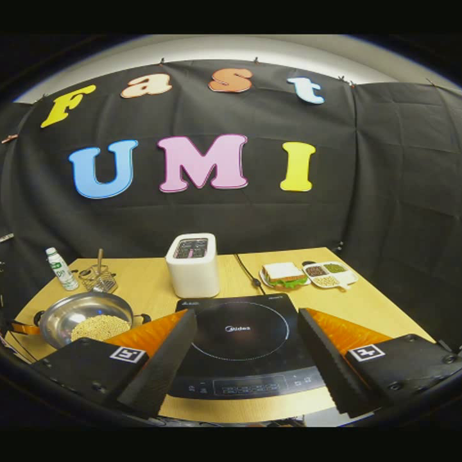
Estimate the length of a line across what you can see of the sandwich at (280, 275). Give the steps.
Physical size ≈ 12.0 cm
Edge pixels: (264, 275), (306, 275)
Apparent size = 306 - 264 = 42 px
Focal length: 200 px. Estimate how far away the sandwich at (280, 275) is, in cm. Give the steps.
Depth = focal length * physical size / apparent size = 200 * 12.0 / 42 = 57.1 cm
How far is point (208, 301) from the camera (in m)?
0.442
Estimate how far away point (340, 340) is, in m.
0.086
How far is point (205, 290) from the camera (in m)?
0.486
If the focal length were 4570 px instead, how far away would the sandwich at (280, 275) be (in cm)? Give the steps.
Depth = focal length * physical size / apparent size = 4570 * 12.0 / 42 = 1305.7 cm
